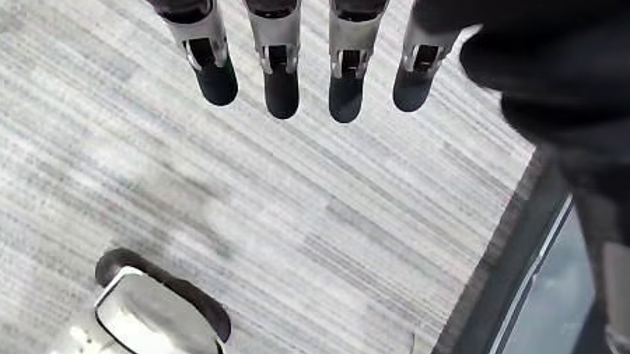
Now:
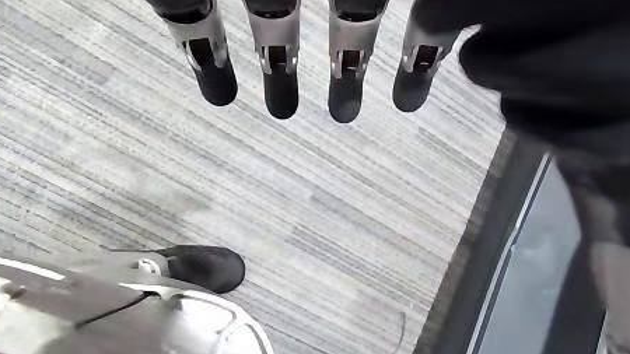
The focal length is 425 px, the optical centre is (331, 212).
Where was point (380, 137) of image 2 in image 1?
[402, 150]
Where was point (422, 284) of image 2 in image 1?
[435, 305]
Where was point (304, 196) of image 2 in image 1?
[319, 206]
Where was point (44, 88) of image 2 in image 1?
[67, 82]
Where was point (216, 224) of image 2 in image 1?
[227, 228]
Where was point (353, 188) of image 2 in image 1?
[370, 200]
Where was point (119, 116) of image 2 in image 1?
[139, 114]
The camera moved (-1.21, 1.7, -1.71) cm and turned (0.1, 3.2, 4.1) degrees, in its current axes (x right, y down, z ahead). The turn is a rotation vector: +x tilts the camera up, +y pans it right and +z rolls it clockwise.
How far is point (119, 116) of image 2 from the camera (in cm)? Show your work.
In image 1: (139, 114)
Lens distortion: small
With the camera's turn undone = (139, 114) rotated by (-0.1, -3.2, -4.1) degrees = (103, 127)
Shift in x = 103 − 119 = -16 px
Pixels from centre = 103 − 331 = -228 px
Depth = (focal length × move right − pixels from centre × move ahead) ÷ shift = (425 × (-1.21) − (-228) × (-1.71)) ÷ (-16) = (-514.25 − 389.88) ÷ (-16) = -904.13 ÷ (-16) = 56.5 cm
